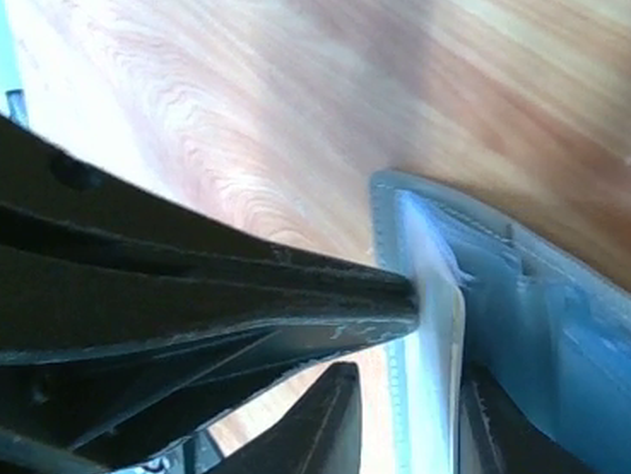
1. Quick one: depth of pixel (525, 149)?
1) 0.28 m 2) 0.13 m
2
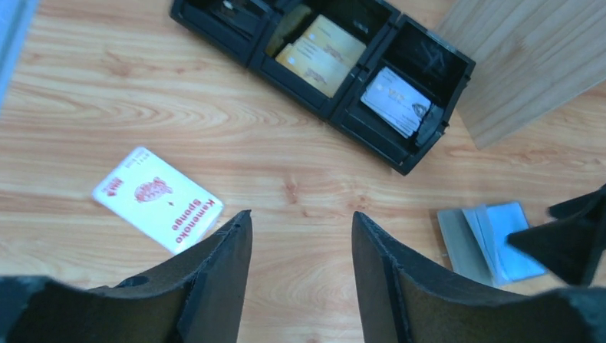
2. Quick one: depth of pixel (433, 189)?
1) 0.21 m 2) 0.05 m 3) 0.10 m 4) 0.44 m
4
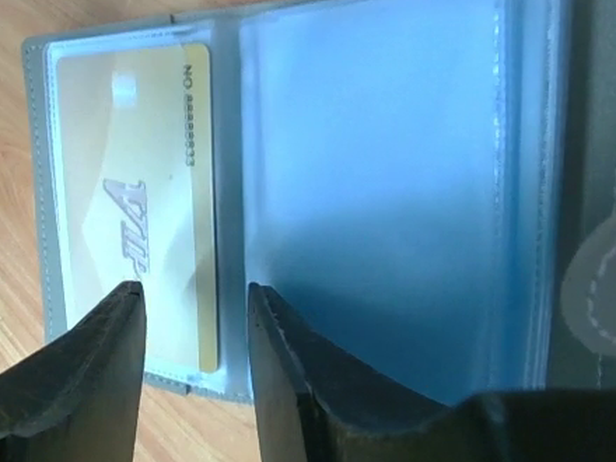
3. Quick one: depth of pixel (212, 389)?
1) 0.16 m 2) 0.09 m
1
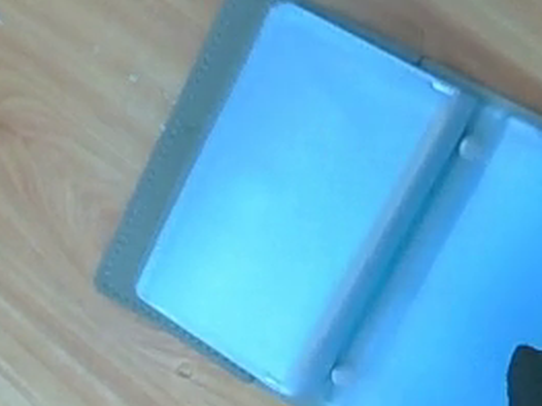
4. Quick one: depth of pixel (153, 339)?
1) 0.27 m 2) 0.53 m
1
